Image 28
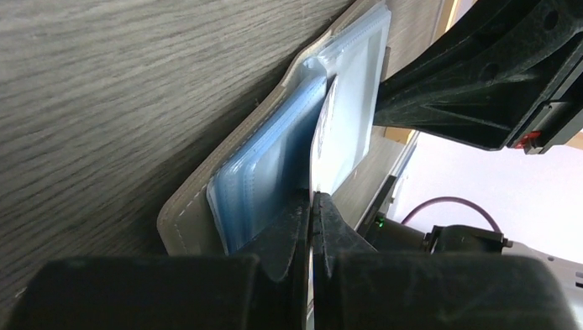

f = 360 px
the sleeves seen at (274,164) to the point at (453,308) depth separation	93mm
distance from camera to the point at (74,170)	71mm
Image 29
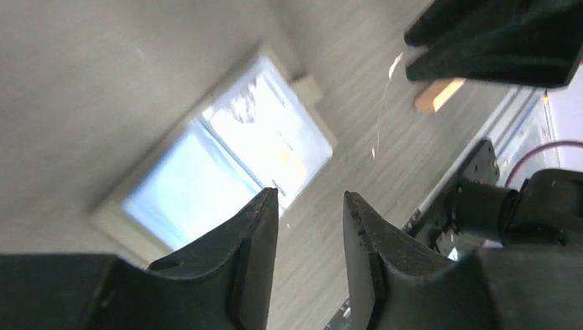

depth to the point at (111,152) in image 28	77mm
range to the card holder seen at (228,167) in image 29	236mm
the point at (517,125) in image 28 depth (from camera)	177mm
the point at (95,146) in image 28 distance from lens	73mm
